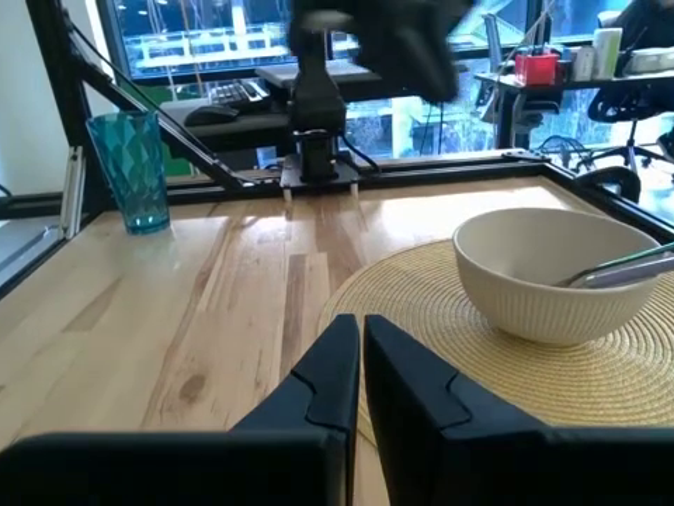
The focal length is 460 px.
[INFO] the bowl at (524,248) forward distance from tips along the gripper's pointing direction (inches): 11.6
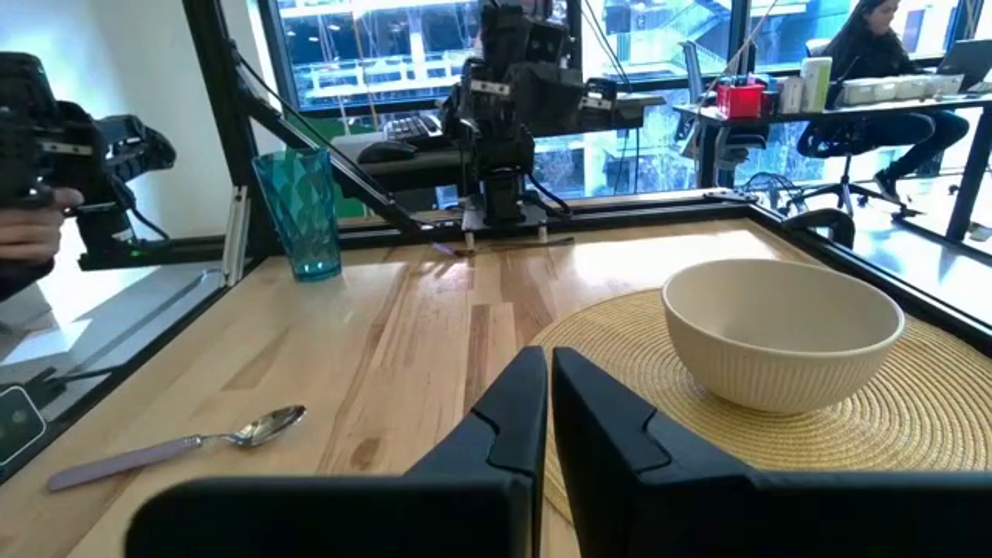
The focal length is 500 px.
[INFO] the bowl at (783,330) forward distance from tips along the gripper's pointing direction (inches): 10.4
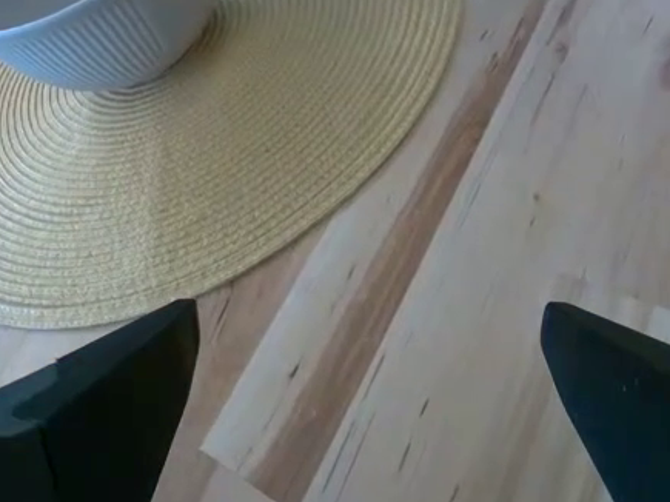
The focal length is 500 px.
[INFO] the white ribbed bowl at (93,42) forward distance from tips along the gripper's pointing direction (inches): 6.4
